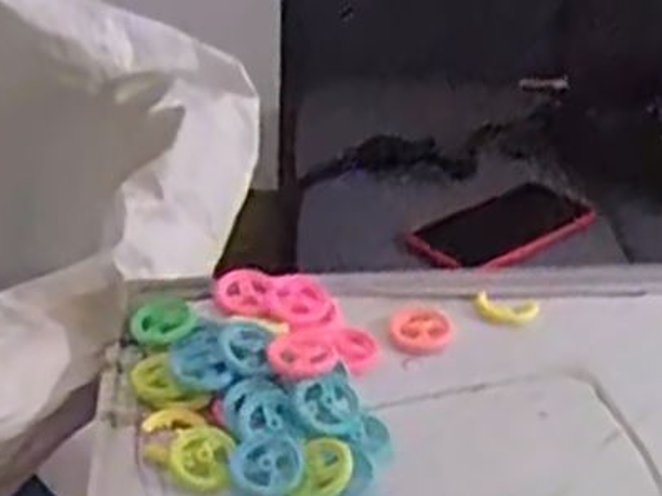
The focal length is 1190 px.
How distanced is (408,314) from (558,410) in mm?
87

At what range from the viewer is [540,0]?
3.547 ft

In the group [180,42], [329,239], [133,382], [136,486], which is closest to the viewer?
[136,486]

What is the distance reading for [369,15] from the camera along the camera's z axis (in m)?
1.120

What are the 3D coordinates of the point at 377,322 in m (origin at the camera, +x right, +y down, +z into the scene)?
(0.022, 0.036, 0.564)

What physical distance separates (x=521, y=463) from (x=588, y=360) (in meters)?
0.080

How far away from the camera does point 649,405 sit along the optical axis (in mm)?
524

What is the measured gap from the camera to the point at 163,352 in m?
0.538

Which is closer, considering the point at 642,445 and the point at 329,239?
the point at 642,445

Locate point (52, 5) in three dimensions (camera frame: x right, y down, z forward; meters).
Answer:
(-0.186, -0.161, 0.789)

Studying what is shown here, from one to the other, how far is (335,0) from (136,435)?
72.0 centimetres

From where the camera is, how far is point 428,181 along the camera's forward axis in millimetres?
1104

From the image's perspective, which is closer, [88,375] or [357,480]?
[357,480]

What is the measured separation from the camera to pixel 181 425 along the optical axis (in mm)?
499

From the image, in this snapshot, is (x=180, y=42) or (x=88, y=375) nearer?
(x=88, y=375)

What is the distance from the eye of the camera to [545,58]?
110.8 centimetres

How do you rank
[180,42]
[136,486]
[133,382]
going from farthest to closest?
[180,42] → [133,382] → [136,486]

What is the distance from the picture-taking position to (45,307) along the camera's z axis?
0.608 m

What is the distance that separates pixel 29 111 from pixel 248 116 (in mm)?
180

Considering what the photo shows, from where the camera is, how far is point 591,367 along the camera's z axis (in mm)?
548

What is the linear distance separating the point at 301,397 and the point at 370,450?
0.037m

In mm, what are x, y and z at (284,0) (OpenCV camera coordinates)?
(-49, -259, 1247)

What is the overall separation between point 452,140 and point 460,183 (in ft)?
0.138
